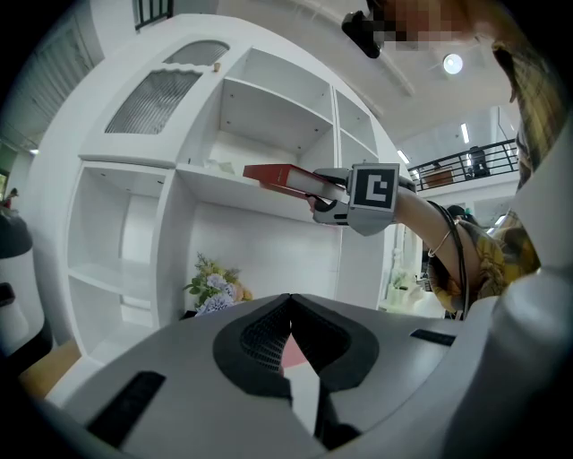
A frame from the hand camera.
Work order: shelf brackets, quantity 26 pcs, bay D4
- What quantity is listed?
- 26 pcs
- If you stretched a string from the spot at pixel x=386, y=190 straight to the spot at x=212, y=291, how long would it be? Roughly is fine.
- roughly 15 inches
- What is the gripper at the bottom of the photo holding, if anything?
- The black-tipped gripper at the bottom doesn't appear to be holding anything.
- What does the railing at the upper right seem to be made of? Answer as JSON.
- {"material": "metal"}
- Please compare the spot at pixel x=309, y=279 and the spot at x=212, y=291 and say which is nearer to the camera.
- the spot at x=212, y=291
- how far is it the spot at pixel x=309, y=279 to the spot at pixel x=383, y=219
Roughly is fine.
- roughly 20 inches
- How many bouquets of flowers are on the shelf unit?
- Just one
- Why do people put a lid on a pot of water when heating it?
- A lid traps heat and steam, so the water boils sooner.
